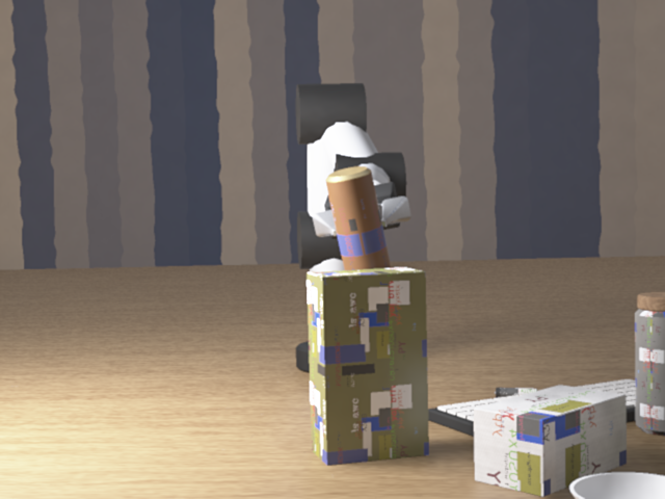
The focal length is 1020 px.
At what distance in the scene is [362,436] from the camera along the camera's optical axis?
0.985m

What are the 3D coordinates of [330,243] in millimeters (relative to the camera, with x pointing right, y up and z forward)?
(-2, 8, 1447)

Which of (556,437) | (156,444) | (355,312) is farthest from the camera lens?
(156,444)

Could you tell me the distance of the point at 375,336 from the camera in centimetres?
98.3

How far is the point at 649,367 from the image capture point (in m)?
1.056

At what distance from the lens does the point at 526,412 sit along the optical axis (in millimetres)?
890

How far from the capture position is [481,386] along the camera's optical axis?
4.393 ft

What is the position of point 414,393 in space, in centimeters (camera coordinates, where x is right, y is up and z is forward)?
(8.0, -14.1, 99.8)

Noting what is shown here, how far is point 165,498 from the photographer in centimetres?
88.8

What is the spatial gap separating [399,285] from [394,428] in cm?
14.0

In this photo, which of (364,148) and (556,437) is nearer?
(556,437)

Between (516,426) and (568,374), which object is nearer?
(516,426)

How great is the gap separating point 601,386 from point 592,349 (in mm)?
370

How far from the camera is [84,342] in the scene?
1.814 metres

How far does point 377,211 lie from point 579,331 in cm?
78.0

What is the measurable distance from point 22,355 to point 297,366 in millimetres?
509

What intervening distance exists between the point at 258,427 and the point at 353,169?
308 millimetres

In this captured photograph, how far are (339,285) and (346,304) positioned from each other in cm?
2.0

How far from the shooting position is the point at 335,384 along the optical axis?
974mm

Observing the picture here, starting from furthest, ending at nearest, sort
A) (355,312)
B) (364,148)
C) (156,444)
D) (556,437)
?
(364,148)
(156,444)
(355,312)
(556,437)

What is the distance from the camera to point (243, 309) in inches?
88.49

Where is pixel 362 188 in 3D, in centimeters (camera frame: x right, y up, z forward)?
(3.3, 6.7, 112.9)

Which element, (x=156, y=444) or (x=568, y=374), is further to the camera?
(x=568, y=374)
